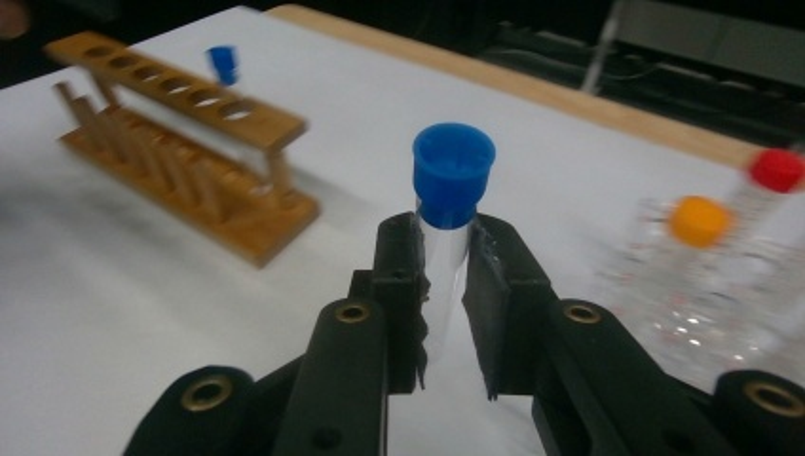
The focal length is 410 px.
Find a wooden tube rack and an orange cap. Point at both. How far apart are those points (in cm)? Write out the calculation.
Wooden tube rack: at (243, 206), depth ≈ 30.8 cm
Orange cap: at (699, 221), depth ≈ 16.1 cm
Difference across the image ≈ 23.5 cm
Depth difference = 30.8 - 16.1 = 14.7 cm
Total distance = sqrt(difference across the image^2 + depth difference^2) = sqrt(23.5^2 + 14.7^2) = 27.7 cm
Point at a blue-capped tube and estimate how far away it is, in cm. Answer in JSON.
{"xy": [454, 149], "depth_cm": 7.2}
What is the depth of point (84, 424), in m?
0.214
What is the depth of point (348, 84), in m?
0.471
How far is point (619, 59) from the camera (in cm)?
191.3
